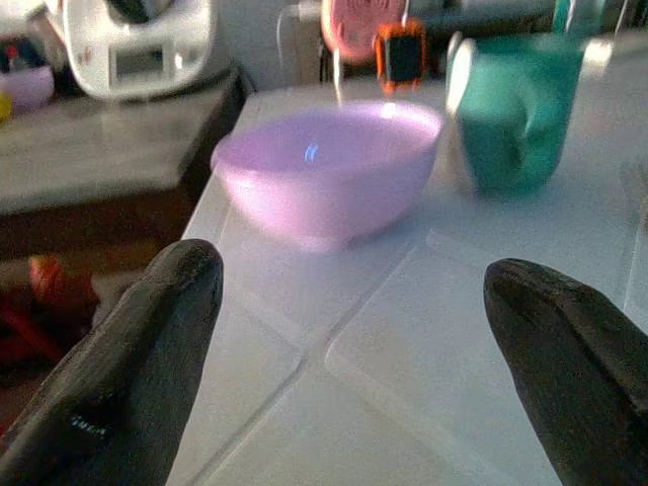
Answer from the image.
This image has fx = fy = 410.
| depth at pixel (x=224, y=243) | 11 in. |
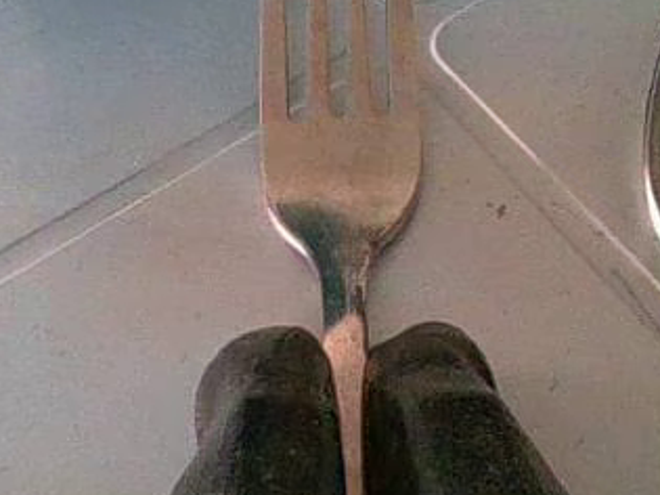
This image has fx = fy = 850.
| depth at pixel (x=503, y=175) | 5 in. |
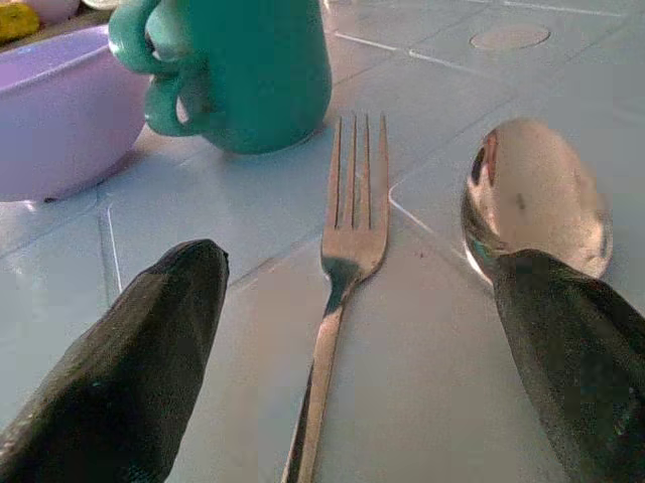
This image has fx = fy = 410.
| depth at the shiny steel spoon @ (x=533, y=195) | 5 in. |
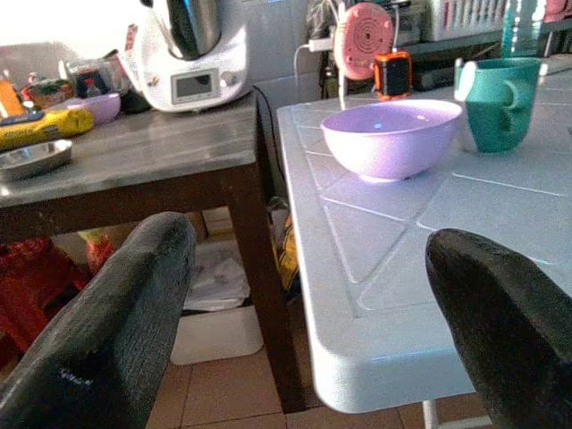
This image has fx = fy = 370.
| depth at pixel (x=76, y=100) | 40 in. |
